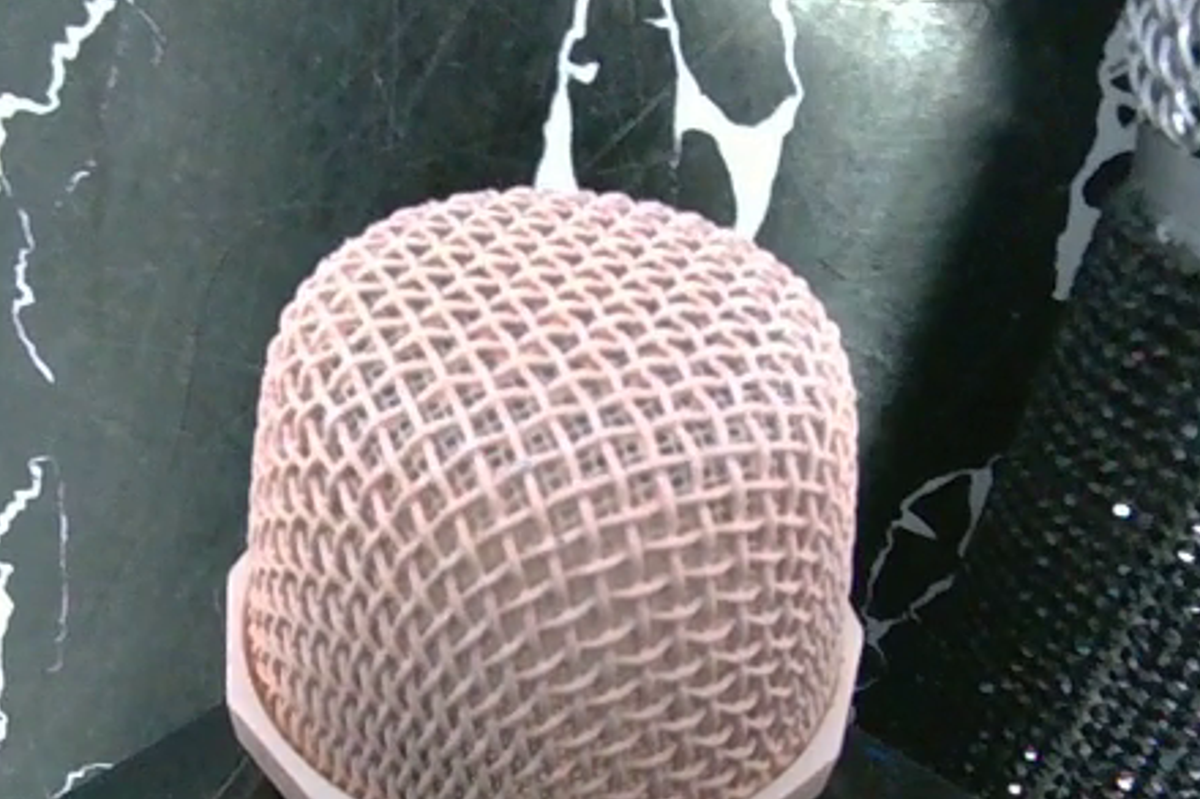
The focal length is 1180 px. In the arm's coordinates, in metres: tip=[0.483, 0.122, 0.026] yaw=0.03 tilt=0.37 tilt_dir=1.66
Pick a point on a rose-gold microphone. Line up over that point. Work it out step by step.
Rose-gold microphone: at (546, 636)
Where the gripper would land: (535, 650)
Offset right in the image ≈ 0.002 m
Offset up in the image ≈ 0.041 m
Image right, in the arm's axes = (cos(yaw), sin(yaw)) = (cos(0.03), sin(0.03)) = (1.000, 0.030)
Image up, in the arm's axes = (-sin(yaw), cos(yaw)) = (-0.030, 1.000)
Move = offset right × image right + offset up × image up = 0.002 × (1.000, 0.030) + 0.041 × (-0.030, 1.000) = (0.001, 0.041) m
Target = tip + move = (0.483, 0.122) + (0.001, 0.041) = (0.484, 0.163) m
Length of the move = √(0.001² + 0.041²) = 0.041 m
Already lined up (within 0.02 m)? 0.041 ≥ 0.02, so no
